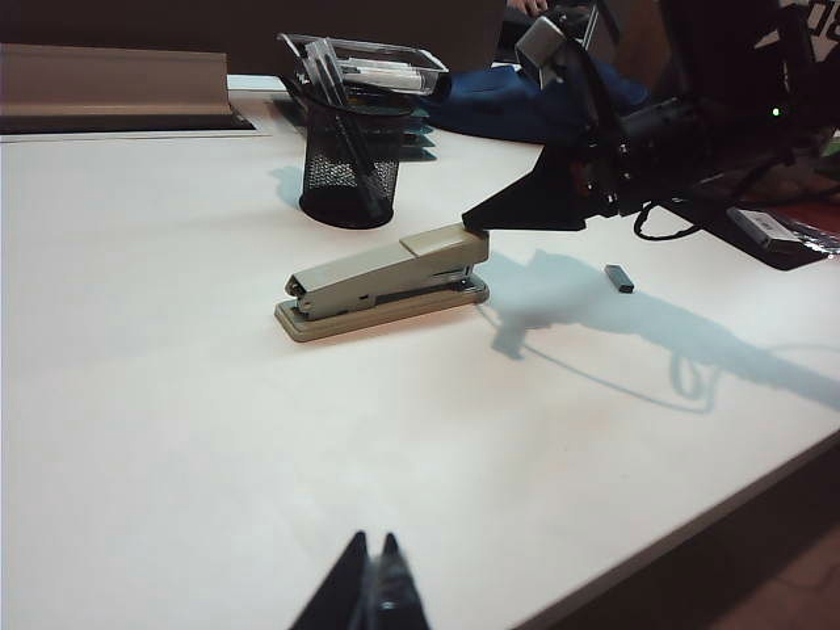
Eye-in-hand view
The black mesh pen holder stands 4 inches high.
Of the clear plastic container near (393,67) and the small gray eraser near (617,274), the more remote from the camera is the clear plastic container.
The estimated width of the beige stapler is 2 inches.
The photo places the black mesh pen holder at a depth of 19 inches.
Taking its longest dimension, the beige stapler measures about 6 inches.
